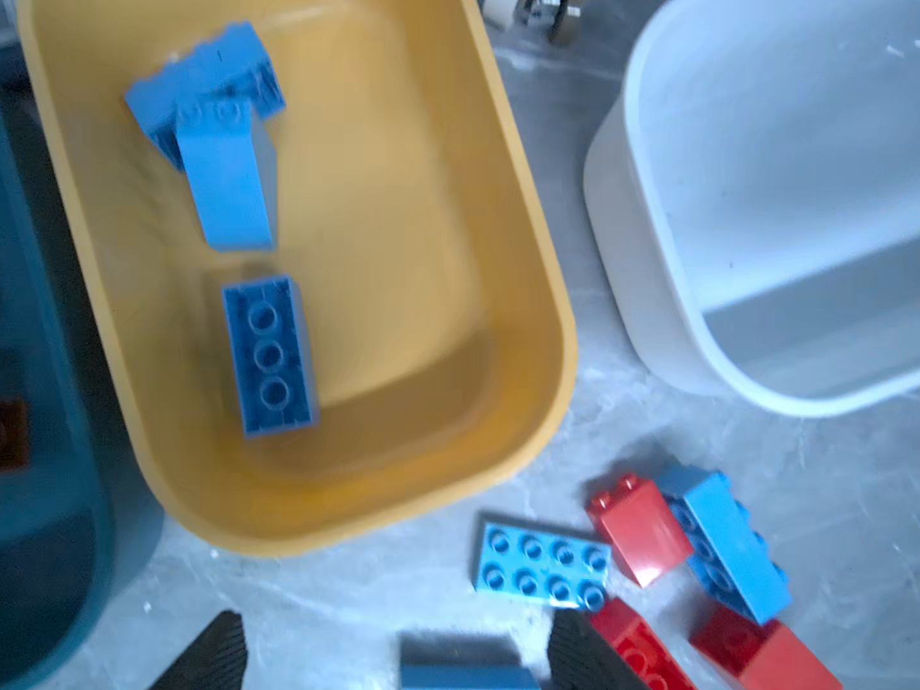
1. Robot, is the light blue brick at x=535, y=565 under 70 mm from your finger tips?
no
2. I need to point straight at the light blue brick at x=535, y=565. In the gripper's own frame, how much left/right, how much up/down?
right: 61 mm, down: 79 mm
